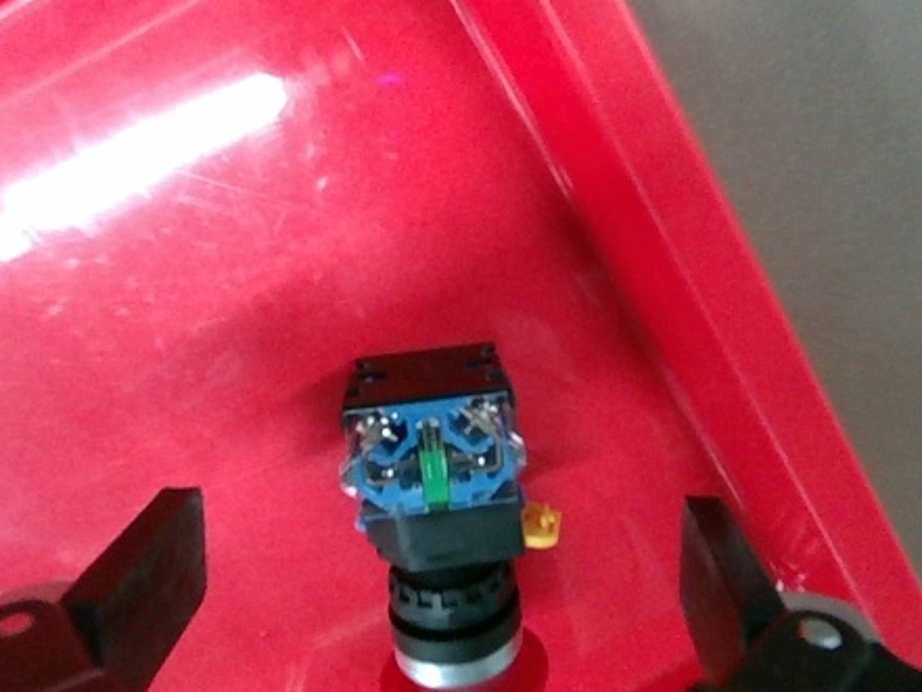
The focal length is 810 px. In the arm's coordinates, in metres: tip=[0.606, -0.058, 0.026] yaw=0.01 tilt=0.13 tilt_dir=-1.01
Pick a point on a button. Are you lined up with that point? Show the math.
Button: pixel (433, 504)
Spot straight below the gripper: (445, 543)
Offset right in the picture ~ -0.002 m
Offset up in the picture ~ 0.009 m
Picture right, in the arm's axes = (cos(yaw), sin(yaw)) = (cos(0.01), sin(0.01)) = (1.000, 0.010)
Picture up, in the arm's axes = (-sin(yaw), cos(yaw)) = (-0.010, 1.000)
Move = offset right * picture right + offset up * picture up = -0.002 * (1.000, 0.010) + 0.009 * (-0.010, 1.000) = (-0.002, 0.009) m
Target = tip + move = (0.606, -0.058) + (-0.002, 0.009) = (0.604, -0.049) m
Length of the move = sqrt((-0.002)**2 + 0.009**2) = 0.009 m
Lined up (within 0.02 m)? 0.009 < 0.02, so yes
